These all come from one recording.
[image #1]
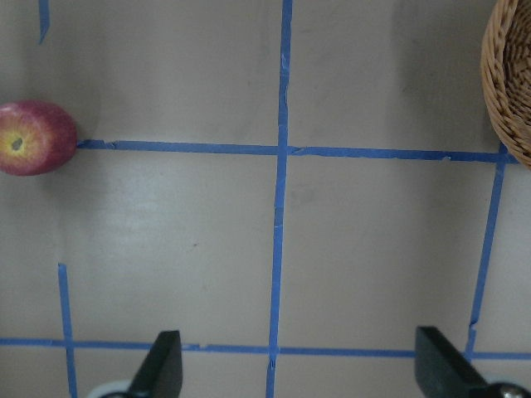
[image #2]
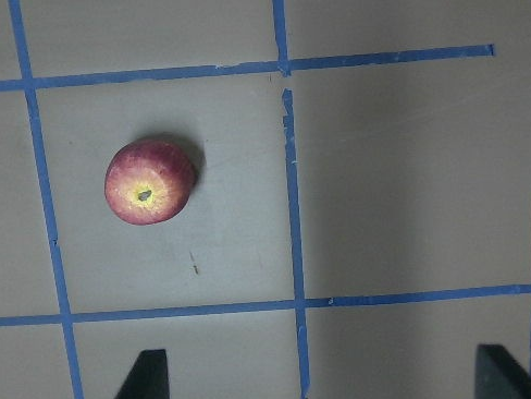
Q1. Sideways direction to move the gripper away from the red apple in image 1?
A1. Right

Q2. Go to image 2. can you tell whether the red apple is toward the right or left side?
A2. Left

